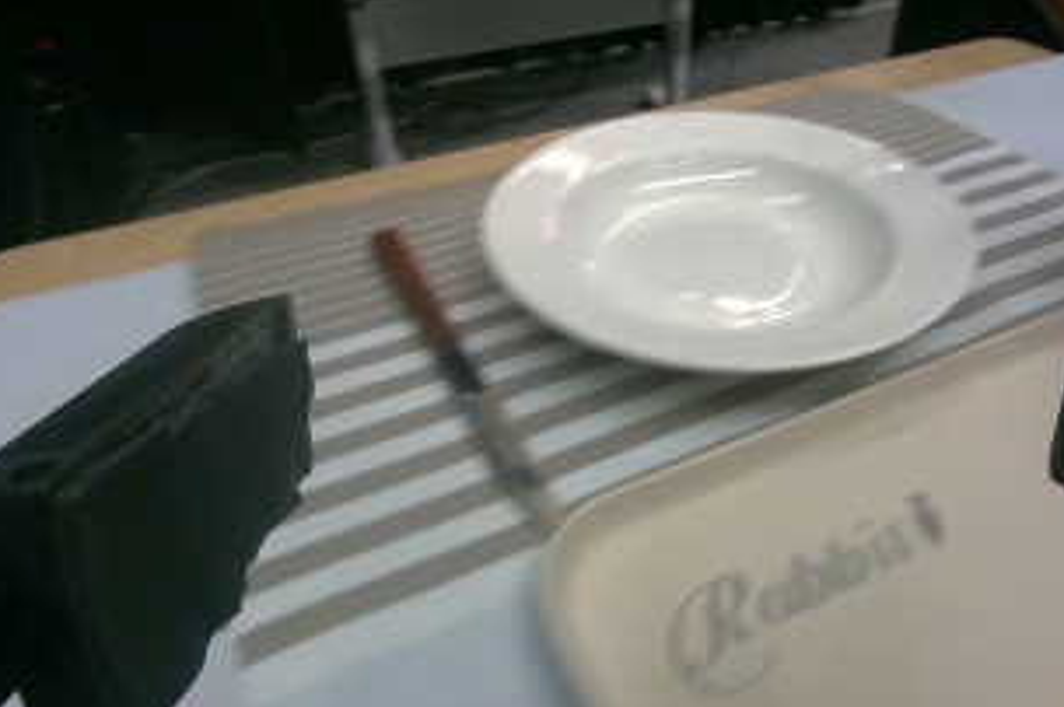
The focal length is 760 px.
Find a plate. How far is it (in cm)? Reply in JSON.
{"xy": [726, 236], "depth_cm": 37.5}
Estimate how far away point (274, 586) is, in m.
0.23
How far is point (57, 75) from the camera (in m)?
1.57
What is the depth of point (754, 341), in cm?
27.9
